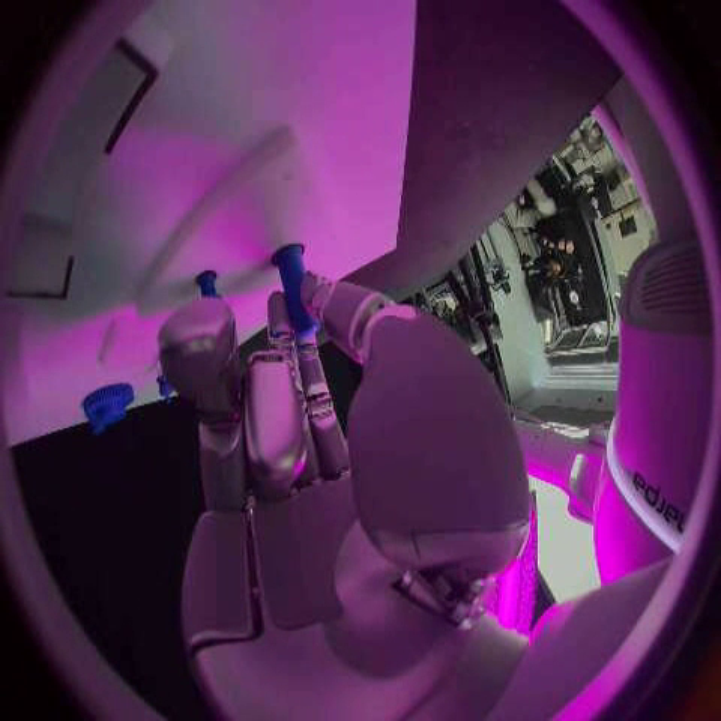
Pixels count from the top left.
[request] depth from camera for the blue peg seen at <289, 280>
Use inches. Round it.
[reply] Close to 4 inches.
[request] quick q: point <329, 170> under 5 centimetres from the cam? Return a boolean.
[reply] False
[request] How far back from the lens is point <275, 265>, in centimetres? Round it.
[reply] The camera is 12 centimetres from point <275, 265>.
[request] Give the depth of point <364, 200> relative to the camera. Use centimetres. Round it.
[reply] Roughly 11 centimetres from the viewpoint.
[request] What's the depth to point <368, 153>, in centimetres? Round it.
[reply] Estimated at 8 centimetres.
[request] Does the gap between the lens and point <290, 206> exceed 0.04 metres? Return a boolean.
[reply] True
